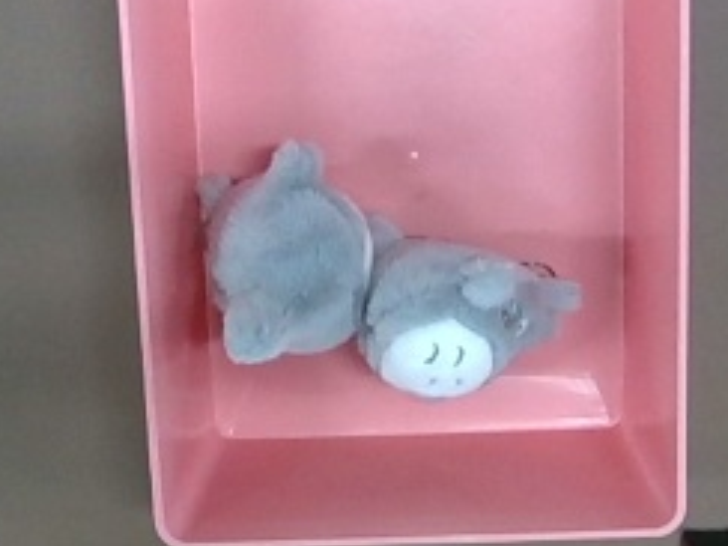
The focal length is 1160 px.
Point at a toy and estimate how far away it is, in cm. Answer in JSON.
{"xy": [380, 293], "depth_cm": 54.8}
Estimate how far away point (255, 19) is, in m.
0.58
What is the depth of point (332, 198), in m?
0.55
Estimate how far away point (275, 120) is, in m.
0.59
